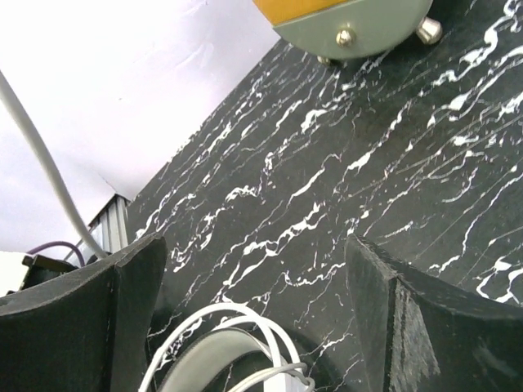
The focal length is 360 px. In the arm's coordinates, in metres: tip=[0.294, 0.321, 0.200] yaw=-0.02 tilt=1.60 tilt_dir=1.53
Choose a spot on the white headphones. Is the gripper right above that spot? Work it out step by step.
White headphones: pixel (226, 343)
Going straight down, the gripper lands at: (409, 355)
Offset right in the image ≈ -0.156 m
Offset up in the image ≈ 0.036 m
Image right, in the arm's axes = (cos(yaw), sin(yaw)) = (cos(-0.02), sin(-0.02)) = (1.000, -0.020)
Image up, in the arm's axes = (-sin(yaw), cos(yaw)) = (0.020, 1.000)
Move = offset right × image right + offset up × image up = -0.156 × (1.000, -0.020) + 0.036 × (0.020, 1.000) = (-0.155, 0.039) m
Target = tip + move = (0.294, 0.321) + (-0.155, 0.039) = (0.139, 0.360) m
Length of the move = √((-0.155)² + 0.039²) = 0.160 m
Lined up (within 0.02 m)? 0.160 ≥ 0.02, so no
